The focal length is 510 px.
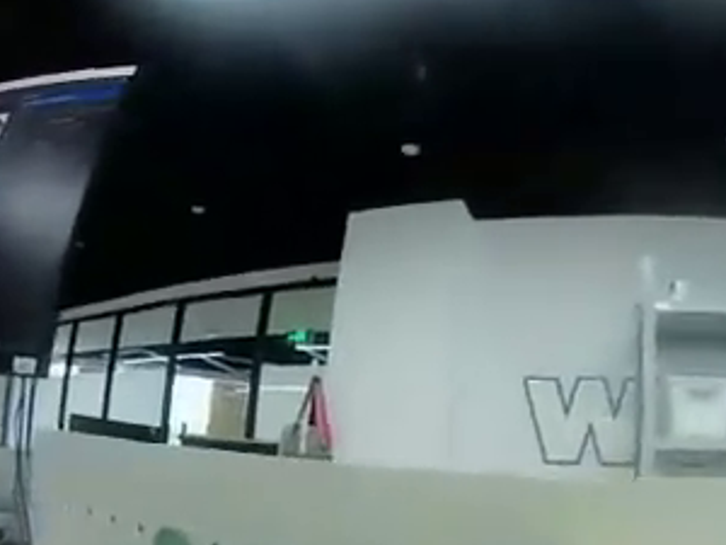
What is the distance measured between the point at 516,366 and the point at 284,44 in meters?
2.02

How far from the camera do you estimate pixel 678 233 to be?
8.038ft

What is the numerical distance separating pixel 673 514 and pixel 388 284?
2.85 meters

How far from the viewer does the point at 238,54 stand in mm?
2300

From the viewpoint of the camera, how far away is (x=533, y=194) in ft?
9.24

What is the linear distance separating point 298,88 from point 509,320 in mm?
1672

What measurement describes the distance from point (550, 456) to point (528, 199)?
4.793 ft

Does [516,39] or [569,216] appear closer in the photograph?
[516,39]

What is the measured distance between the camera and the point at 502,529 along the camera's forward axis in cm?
12.8

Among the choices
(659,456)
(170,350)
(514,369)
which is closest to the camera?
(659,456)

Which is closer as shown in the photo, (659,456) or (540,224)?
(659,456)

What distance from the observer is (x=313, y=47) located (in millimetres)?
2227

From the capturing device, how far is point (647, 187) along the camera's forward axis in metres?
2.48

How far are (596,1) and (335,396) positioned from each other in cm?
233.2

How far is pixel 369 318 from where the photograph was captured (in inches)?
114.72

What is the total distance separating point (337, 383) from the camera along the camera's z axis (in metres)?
2.83

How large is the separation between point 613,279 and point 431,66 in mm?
1473

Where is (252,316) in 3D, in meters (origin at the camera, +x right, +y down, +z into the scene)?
(-0.933, 0.326, 4.260)

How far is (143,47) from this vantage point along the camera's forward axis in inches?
89.36

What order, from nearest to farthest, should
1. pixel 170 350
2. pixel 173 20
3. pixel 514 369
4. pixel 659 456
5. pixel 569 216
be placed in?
pixel 659 456 → pixel 173 20 → pixel 514 369 → pixel 569 216 → pixel 170 350

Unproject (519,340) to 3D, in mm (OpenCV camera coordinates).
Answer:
(831, 356, 2623)

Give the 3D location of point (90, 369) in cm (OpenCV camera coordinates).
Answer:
(-308.8, 82.5, 507.2)
